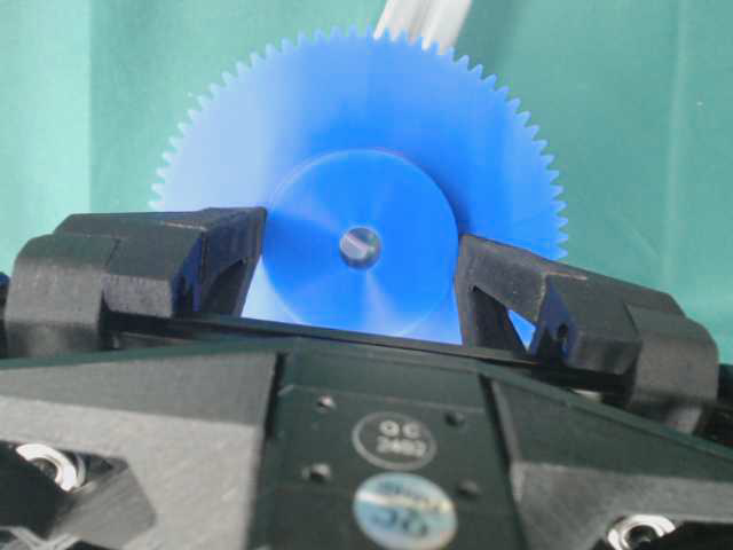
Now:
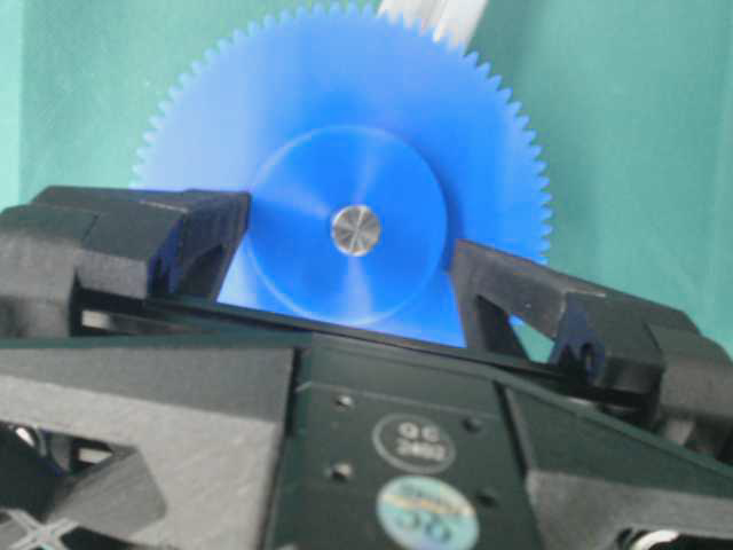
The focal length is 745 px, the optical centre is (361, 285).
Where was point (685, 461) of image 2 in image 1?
on the gripper
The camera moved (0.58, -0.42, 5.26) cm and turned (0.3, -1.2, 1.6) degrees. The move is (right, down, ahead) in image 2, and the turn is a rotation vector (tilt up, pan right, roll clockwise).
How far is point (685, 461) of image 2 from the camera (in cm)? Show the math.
In image 1: it moves with the camera, so can't triangulate
Depth by eye ~ 9.5 cm
